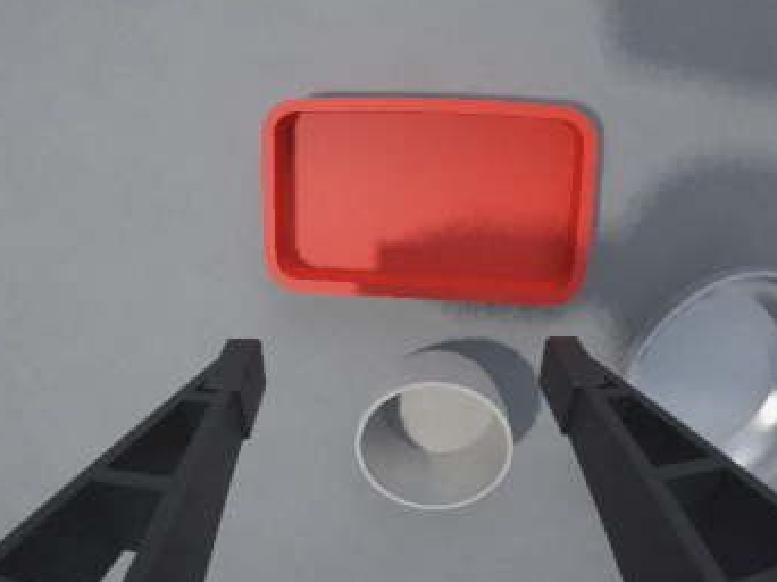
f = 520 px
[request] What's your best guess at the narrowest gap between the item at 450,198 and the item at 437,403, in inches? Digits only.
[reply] 0.9
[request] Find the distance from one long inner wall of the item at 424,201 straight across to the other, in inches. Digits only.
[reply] 2.3
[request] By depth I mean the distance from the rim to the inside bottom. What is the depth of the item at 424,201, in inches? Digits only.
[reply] 0.5
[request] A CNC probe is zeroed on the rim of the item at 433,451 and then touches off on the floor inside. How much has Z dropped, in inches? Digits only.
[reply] 1.2
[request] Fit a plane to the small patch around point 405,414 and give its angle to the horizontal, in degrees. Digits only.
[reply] 0
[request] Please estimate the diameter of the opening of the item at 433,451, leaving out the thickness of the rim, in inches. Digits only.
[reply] 2.0
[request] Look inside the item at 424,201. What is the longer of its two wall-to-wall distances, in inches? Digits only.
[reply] 4.0
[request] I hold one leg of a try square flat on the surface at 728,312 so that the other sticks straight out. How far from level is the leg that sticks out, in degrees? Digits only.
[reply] 90
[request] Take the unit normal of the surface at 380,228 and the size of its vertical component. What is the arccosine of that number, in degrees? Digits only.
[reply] 0
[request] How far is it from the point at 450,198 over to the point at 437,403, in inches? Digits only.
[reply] 3.2
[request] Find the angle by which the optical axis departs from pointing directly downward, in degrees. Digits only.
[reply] 19
